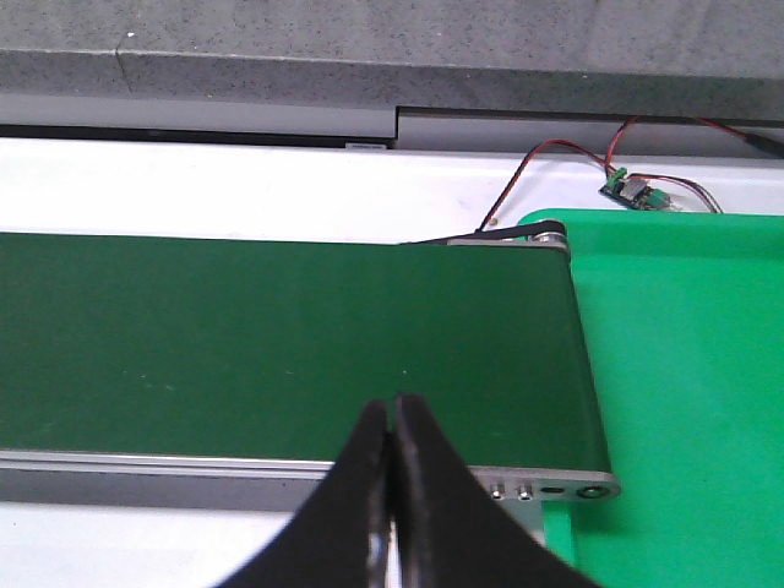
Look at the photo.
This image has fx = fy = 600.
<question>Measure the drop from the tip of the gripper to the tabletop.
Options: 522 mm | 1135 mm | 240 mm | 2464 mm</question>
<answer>240 mm</answer>
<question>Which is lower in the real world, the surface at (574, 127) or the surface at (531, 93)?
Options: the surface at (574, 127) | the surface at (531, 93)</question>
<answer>the surface at (574, 127)</answer>
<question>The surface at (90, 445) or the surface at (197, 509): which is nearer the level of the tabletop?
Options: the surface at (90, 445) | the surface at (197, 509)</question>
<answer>the surface at (197, 509)</answer>
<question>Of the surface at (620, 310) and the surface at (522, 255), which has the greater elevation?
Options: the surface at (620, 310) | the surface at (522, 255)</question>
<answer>the surface at (522, 255)</answer>
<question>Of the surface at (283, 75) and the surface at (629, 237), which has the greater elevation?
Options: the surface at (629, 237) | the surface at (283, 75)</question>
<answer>the surface at (283, 75)</answer>
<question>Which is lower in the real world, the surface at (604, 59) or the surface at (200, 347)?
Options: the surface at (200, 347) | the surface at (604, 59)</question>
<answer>the surface at (200, 347)</answer>
